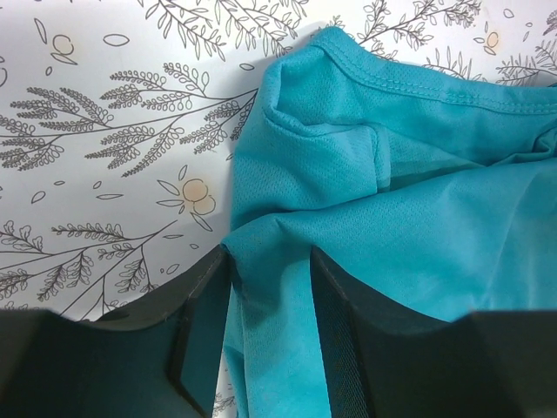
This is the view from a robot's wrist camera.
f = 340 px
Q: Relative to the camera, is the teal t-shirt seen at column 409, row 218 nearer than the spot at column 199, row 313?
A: no
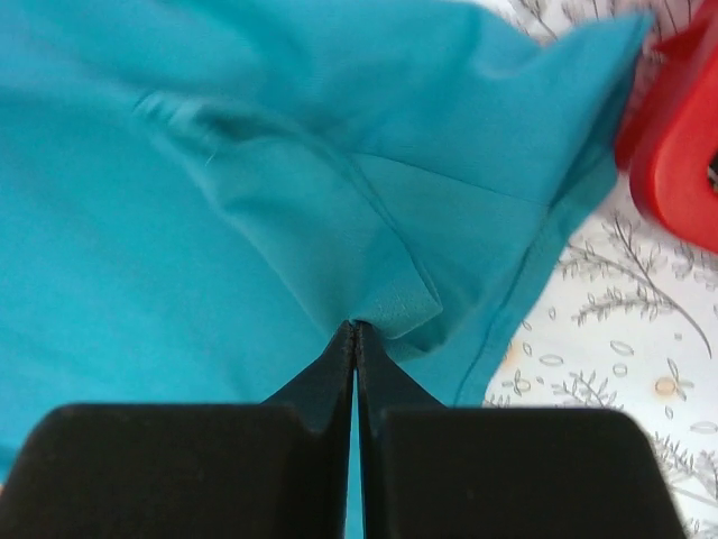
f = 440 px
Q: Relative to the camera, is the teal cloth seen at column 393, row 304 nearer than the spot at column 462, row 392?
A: yes
